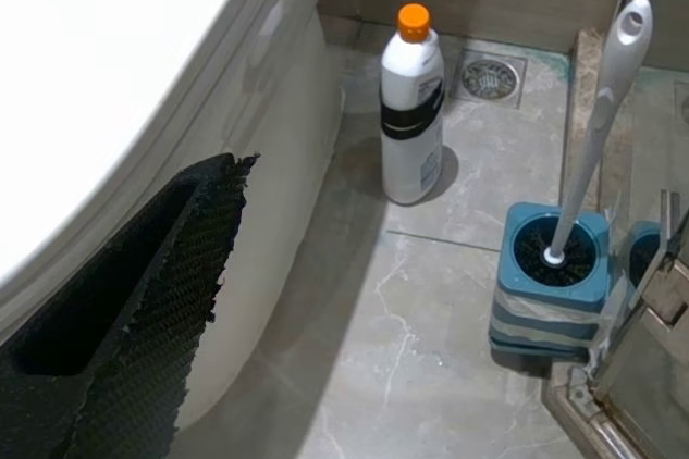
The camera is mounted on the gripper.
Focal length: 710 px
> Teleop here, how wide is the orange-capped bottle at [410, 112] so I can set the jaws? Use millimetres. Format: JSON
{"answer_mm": 70}
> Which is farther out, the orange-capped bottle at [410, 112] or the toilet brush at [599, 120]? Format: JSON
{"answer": "orange-capped bottle"}
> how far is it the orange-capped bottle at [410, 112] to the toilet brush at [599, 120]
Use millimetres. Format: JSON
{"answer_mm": 302}
